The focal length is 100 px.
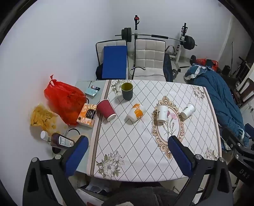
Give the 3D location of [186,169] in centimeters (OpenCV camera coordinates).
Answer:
(5.2, 5.5, 6.3)

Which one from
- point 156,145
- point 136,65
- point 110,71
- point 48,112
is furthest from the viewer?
point 136,65

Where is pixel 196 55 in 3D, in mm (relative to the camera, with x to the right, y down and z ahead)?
(1834, -1398, 1867)

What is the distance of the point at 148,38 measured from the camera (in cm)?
161.0

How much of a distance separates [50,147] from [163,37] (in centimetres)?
225.6

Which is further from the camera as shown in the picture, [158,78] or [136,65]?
[136,65]

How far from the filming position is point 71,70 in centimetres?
67.8

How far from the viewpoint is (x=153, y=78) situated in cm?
115.7

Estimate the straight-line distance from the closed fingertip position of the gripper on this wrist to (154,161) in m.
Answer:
0.420

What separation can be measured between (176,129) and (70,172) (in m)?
0.576

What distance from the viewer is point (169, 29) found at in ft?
4.772

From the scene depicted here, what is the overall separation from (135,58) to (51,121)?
1.179 metres

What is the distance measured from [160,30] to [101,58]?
1.479 metres

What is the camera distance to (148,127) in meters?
0.539

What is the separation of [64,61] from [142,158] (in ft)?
2.699

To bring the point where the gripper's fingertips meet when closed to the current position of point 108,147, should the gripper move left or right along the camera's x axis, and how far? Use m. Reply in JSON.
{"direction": "left", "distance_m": 0.106}

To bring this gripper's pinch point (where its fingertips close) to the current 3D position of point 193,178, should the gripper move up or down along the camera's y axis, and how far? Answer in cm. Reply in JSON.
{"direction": "down", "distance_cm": 1.8}

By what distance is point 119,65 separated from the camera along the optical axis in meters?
1.084

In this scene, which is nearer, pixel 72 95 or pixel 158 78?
pixel 72 95

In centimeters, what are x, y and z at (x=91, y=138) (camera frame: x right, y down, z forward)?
(-21.1, 17.9, 52.0)

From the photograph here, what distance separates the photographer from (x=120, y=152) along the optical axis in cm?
47.7

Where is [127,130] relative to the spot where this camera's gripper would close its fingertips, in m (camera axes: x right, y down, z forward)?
(-0.001, 0.094, 0.407)

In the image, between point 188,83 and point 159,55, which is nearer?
point 159,55

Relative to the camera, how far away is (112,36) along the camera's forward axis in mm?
1581

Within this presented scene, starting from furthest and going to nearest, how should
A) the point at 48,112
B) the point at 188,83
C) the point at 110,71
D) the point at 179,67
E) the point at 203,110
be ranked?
the point at 179,67
the point at 188,83
the point at 110,71
the point at 203,110
the point at 48,112

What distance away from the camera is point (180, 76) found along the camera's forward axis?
5.830 ft

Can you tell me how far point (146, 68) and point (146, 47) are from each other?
0.309 meters
